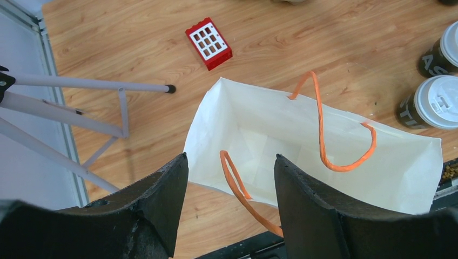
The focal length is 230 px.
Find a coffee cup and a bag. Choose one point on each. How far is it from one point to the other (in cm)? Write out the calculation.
Coffee cup: pixel (426, 110), depth ~ 37.3 cm
Bag: pixel (399, 181), depth ~ 23.2 cm
Gap in the image plane ~ 16.9 cm
Depth gap = 37.3 - 23.2 = 14.1 cm
Distance = sqrt(gap in the image plane**2 + depth gap**2) = sqrt(16.9**2 + 14.1**2) = 22.0 cm
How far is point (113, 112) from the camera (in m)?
0.529
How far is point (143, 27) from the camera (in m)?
0.559
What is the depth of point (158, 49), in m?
0.545
